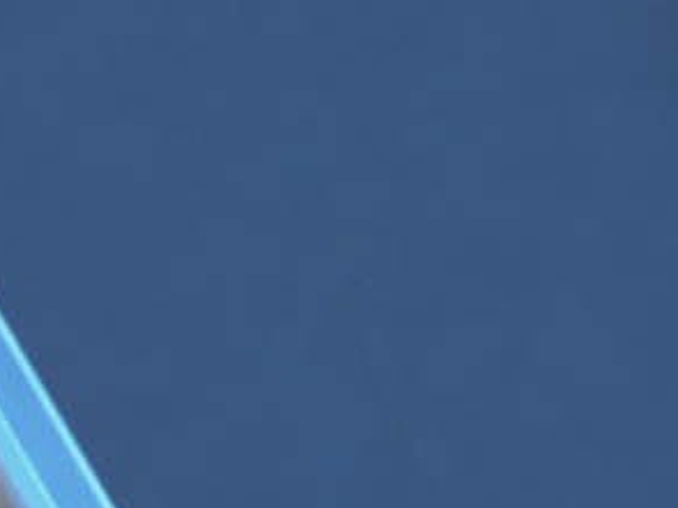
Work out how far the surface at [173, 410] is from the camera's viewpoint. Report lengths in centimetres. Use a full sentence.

The scene depth at the surface at [173, 410] is 28.1 cm.

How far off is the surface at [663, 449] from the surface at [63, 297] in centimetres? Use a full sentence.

The actual distance between the surface at [63, 297] and the surface at [663, 449] is close to 6.0 cm.

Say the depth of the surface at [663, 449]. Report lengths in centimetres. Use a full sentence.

The surface at [663, 449] lies at roughly 28.1 cm from the camera.

